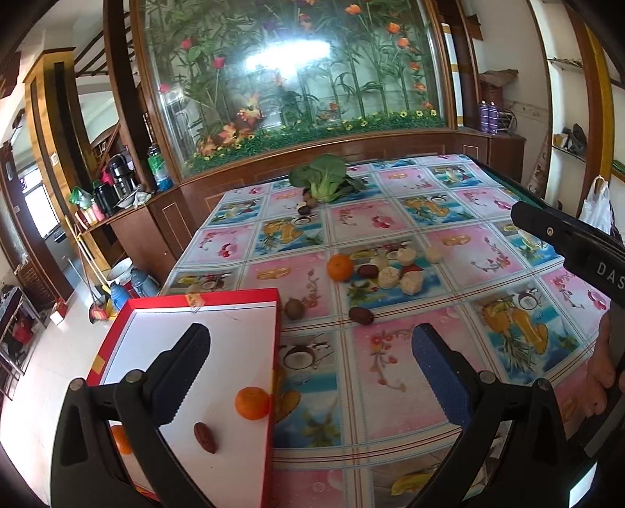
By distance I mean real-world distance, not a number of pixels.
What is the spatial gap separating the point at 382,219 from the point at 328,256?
0.129m

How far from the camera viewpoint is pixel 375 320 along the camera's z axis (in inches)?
9.50

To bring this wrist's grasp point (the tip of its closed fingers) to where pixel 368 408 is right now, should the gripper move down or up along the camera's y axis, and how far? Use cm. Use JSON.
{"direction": "down", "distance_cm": 9.0}

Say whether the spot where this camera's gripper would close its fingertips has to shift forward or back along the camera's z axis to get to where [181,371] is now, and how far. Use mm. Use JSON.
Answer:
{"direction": "back", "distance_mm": 58}

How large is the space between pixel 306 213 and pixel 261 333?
0.277 m

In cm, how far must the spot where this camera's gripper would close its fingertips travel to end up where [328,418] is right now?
10.6

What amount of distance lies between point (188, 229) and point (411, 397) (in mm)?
1513

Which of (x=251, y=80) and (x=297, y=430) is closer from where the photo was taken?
(x=297, y=430)

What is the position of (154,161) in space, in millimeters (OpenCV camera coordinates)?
(-904, -555, 1103)

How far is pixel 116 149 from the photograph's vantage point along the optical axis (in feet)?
4.041

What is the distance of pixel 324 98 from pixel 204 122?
68.6 cm

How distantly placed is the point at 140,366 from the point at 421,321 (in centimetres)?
33.4

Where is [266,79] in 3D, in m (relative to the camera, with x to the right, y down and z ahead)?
(-0.231, -0.956, 1.018)

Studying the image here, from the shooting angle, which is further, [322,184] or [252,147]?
[252,147]

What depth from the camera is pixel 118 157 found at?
3.828 ft

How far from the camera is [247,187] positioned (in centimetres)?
68.0

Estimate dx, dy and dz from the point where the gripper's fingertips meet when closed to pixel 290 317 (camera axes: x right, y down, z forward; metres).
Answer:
(-0.021, 0.031, 0.128)

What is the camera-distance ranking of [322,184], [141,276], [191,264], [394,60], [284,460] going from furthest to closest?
[141,276], [394,60], [322,184], [191,264], [284,460]

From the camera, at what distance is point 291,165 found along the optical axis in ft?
4.045

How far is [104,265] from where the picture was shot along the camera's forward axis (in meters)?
1.424

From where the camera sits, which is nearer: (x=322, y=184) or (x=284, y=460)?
(x=284, y=460)

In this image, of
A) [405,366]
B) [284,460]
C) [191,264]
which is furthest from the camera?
[191,264]

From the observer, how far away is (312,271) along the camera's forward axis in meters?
0.327

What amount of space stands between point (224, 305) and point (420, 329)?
0.826ft

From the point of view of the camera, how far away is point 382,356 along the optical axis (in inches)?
8.07

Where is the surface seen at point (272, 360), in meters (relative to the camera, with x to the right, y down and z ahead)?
(-0.034, 0.094, 0.203)

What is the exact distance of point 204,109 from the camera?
3.512 feet
